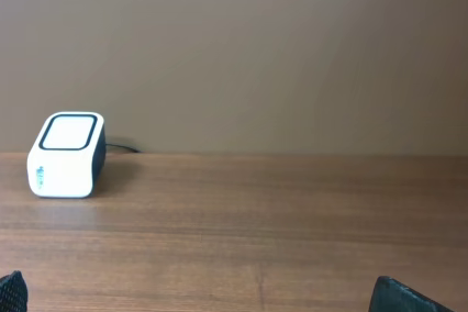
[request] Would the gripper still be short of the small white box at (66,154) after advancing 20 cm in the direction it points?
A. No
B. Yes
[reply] B
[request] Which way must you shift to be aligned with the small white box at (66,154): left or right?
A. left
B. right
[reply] A
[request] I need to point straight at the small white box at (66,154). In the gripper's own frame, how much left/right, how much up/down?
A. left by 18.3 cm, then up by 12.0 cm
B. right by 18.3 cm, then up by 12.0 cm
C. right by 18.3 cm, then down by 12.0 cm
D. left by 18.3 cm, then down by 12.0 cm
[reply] D
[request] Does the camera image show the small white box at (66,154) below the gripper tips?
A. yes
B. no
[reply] B
